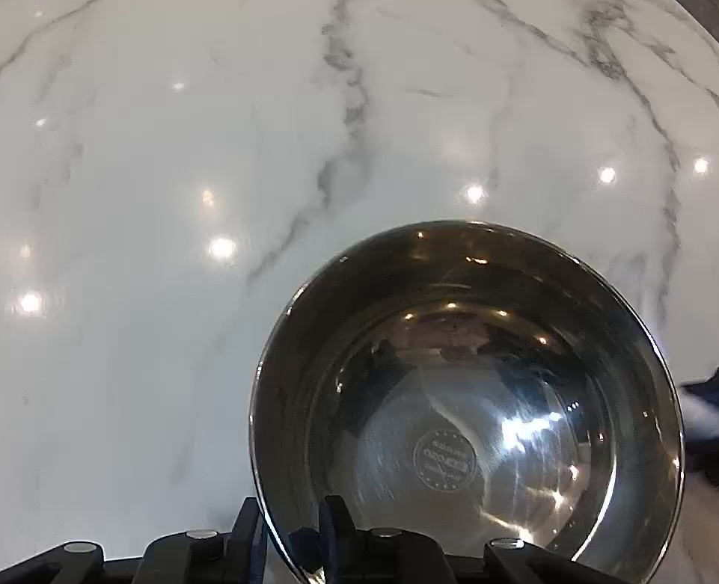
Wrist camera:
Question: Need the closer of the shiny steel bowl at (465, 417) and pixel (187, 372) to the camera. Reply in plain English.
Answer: The shiny steel bowl at (465, 417).

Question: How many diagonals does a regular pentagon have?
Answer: A regular pentagon has five diagonals.

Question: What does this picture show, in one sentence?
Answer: It shows a robot or hand-held gripper at the edge of an empty, polished metal bowl on a pale, veined surface.

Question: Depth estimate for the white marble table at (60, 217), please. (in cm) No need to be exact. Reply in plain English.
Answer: About 25 centimeters from the camera.

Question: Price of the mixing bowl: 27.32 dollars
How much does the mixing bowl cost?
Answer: 27.32 dollars

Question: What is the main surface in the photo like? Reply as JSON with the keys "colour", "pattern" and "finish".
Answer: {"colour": "white", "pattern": "grey marble veins", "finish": "glossy"}

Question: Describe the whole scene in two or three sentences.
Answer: A shiny metal bowl is seen from above, with black gripper fingers at its rim along the bottom of the view. It sits over a glossy white surface with grey veins, and bright lights are reflected in both. Something dark and pale is partly visible at the right edge.

